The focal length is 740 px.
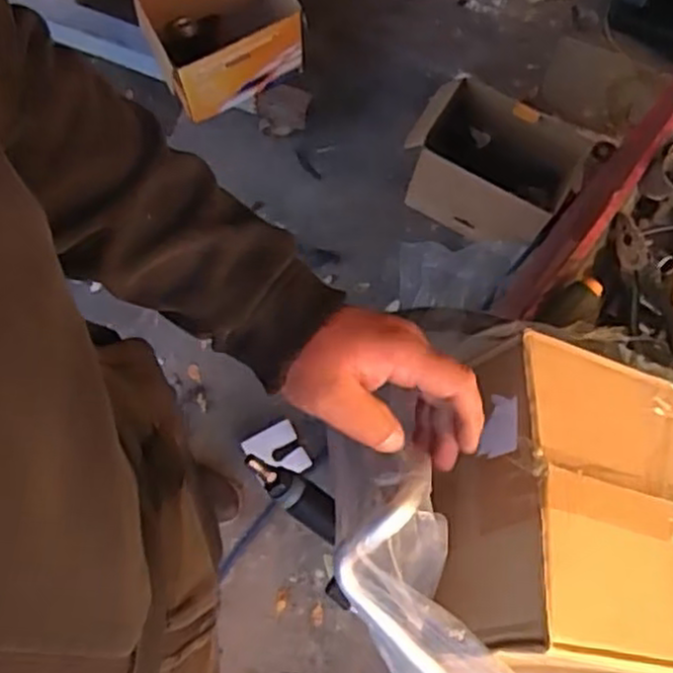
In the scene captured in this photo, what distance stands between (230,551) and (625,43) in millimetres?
1411

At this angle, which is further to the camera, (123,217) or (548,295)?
(548,295)

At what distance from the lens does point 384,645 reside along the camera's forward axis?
0.502 m

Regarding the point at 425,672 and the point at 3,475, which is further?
the point at 425,672

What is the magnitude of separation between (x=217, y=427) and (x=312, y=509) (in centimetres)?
90.4

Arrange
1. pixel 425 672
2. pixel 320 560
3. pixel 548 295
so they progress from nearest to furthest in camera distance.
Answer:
1. pixel 425 672
2. pixel 548 295
3. pixel 320 560

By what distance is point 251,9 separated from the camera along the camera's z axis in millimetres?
1386

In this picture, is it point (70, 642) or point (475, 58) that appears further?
point (475, 58)

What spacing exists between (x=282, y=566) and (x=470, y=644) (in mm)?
1030

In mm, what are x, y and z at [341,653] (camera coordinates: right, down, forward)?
(9, 600, 1410)

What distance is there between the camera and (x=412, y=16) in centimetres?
172.2

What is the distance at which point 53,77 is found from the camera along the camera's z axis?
0.411 m

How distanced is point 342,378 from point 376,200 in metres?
1.229

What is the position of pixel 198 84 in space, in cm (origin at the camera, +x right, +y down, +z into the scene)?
(-25.1, -45.8, 132.9)

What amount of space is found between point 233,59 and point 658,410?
3.369 feet

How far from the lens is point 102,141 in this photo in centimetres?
42.8

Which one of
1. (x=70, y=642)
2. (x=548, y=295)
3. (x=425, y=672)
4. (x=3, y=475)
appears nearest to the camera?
(x=3, y=475)

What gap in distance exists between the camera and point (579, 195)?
150.5cm

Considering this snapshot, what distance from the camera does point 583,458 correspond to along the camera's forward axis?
50.9 centimetres

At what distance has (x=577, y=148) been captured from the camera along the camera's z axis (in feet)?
4.832

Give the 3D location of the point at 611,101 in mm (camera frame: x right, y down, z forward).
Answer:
(601, -515, 1636)

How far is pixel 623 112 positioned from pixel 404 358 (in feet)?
4.617

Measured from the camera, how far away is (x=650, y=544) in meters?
0.505
